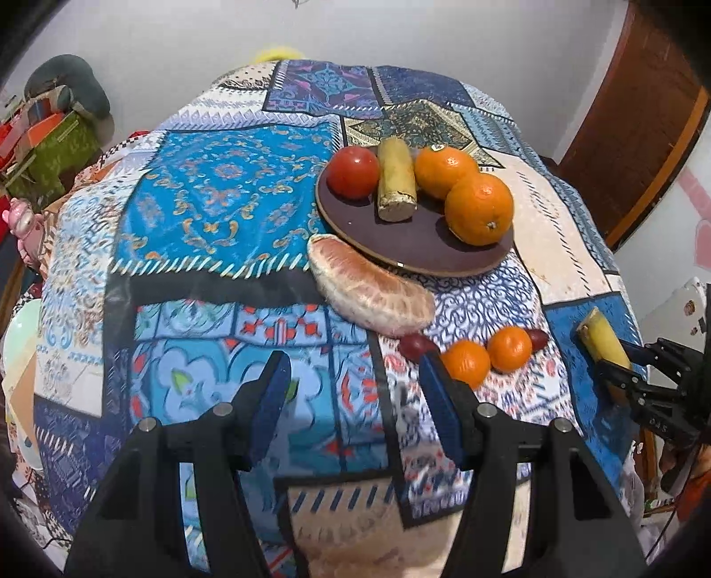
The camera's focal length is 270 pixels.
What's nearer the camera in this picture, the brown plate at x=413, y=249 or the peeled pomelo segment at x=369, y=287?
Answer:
the peeled pomelo segment
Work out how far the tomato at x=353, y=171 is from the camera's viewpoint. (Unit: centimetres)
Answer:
about 22.0 cm
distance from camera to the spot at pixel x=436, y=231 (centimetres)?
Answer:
about 23.9 cm
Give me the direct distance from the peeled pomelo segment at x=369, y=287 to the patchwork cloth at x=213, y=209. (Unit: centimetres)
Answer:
about 15.8 cm
